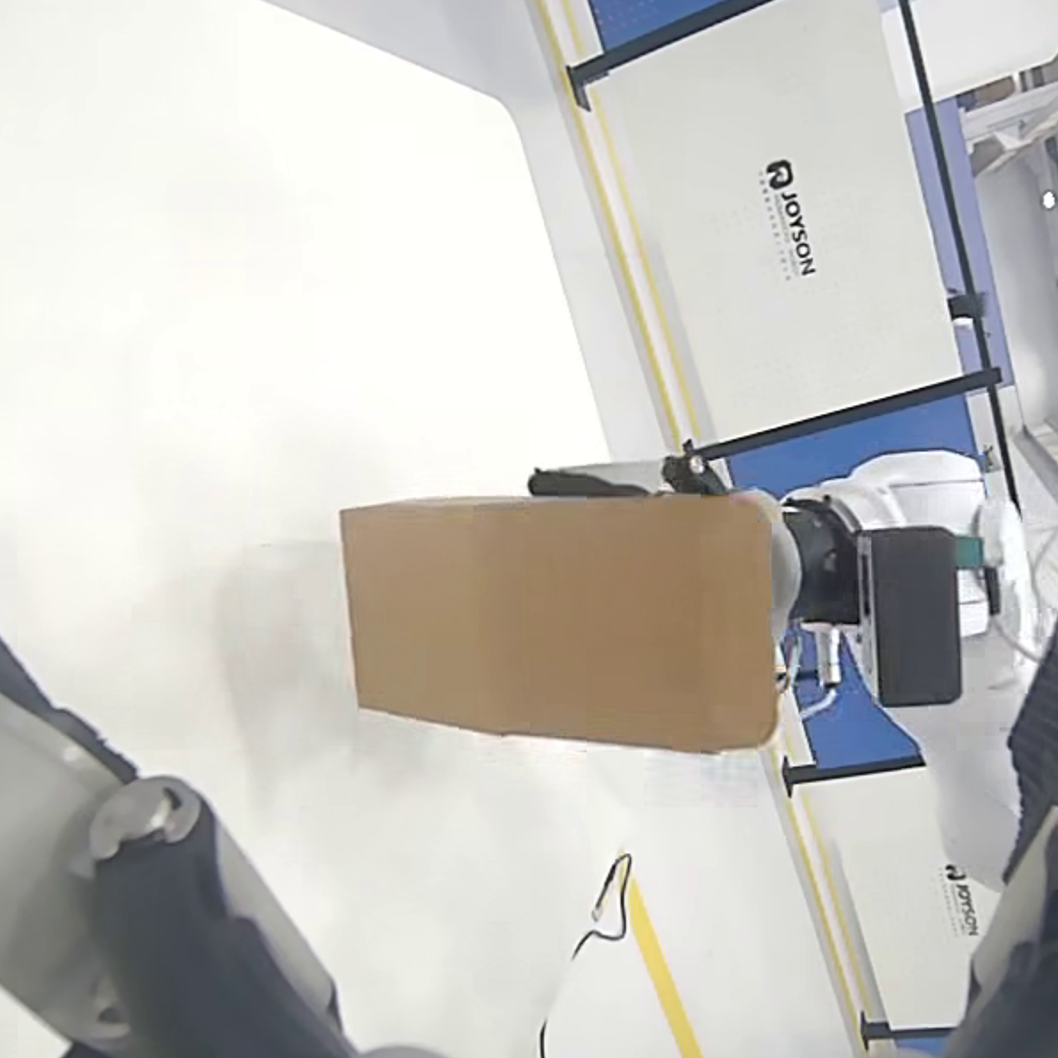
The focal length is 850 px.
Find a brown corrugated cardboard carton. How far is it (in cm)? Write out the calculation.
Location: (578, 619)
Edge pixels: (556, 501), (562, 737)
Span in pixels = √((562 - 556)² + (737 - 501)²) = 236 px
Physical span ≈ 8.4 cm
Depth = focal length · physical span / span in pixels = 850 · 8.4 / 236 = 30.3 cm
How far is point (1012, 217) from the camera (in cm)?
651.1
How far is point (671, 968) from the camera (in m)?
2.16
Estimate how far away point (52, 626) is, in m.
0.27
